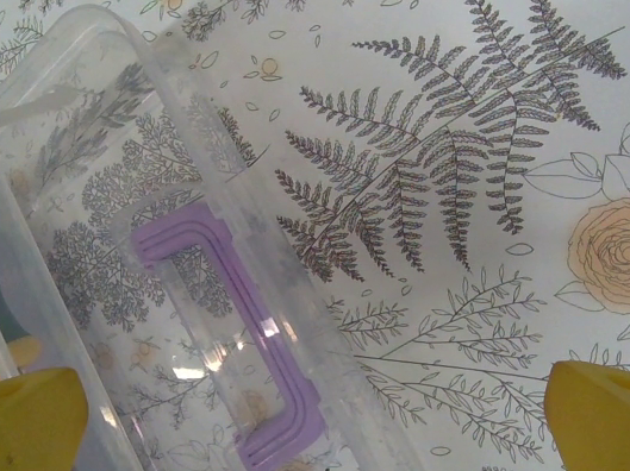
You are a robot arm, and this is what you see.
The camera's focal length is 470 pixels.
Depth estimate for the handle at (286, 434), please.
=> Its depth is about 21.7 cm.
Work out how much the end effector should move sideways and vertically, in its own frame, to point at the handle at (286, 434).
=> It's 1.1 cm to the left and 11.5 cm down in the gripper's frame.
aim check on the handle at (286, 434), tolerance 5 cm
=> no
